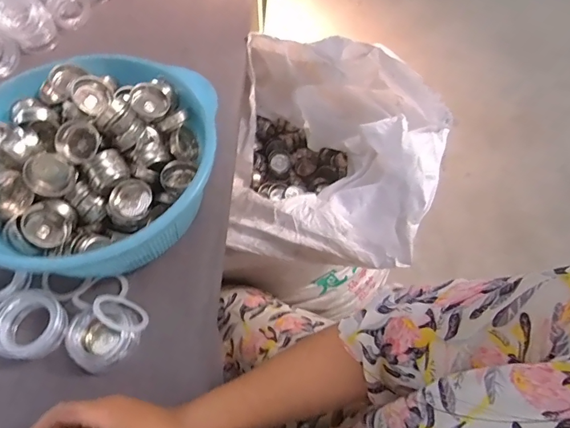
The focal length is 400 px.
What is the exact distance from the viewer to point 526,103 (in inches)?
62.97

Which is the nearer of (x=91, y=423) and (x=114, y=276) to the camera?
(x=91, y=423)

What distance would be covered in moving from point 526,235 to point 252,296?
40.01 inches

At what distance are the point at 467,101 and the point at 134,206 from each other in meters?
1.536

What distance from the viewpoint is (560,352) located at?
225 mm

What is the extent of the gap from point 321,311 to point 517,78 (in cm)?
136.7

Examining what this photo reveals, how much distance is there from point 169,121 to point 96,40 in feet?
1.208

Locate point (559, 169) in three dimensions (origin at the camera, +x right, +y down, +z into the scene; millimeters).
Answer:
(991, -160, 1462)

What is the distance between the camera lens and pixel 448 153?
1.492m

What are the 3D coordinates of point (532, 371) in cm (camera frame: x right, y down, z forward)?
(14.1, 8.9, 23.0)

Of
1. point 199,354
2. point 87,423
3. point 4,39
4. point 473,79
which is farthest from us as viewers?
point 473,79

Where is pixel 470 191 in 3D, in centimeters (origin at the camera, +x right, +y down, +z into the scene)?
(62.7, -7.6, 136.9)

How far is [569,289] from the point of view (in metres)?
0.242

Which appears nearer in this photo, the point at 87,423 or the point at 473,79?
the point at 87,423

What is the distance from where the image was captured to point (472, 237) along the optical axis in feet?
4.164

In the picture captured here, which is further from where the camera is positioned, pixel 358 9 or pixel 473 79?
pixel 358 9

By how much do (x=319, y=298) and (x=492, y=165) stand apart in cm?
101.8

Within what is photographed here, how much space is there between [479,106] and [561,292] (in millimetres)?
1583

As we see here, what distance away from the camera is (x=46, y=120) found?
0.445 metres

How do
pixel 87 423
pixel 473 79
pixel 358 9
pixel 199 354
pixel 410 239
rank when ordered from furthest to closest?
pixel 358 9, pixel 473 79, pixel 410 239, pixel 199 354, pixel 87 423

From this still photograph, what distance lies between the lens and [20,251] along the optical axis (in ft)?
1.363

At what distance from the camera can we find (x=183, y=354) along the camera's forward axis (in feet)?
1.474

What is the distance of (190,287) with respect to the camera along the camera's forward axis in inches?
18.62
